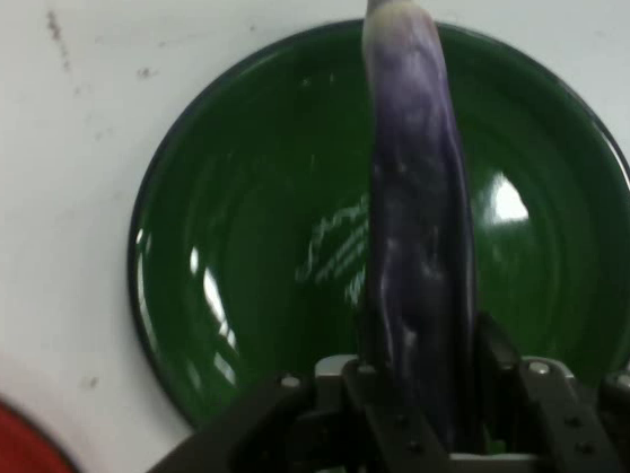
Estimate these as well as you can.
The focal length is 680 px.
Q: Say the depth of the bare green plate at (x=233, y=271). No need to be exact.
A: 0.33 metres.
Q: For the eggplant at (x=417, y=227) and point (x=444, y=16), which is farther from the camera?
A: Point (x=444, y=16).
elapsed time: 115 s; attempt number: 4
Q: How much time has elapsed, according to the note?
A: The elapsed time is 115 s.
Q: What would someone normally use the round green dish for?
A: It is normally used for holding or serving food.
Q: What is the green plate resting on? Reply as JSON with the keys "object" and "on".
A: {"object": "green plate", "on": "white surface"}
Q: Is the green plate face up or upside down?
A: Face up
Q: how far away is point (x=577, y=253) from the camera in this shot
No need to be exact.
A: 0.31 metres.
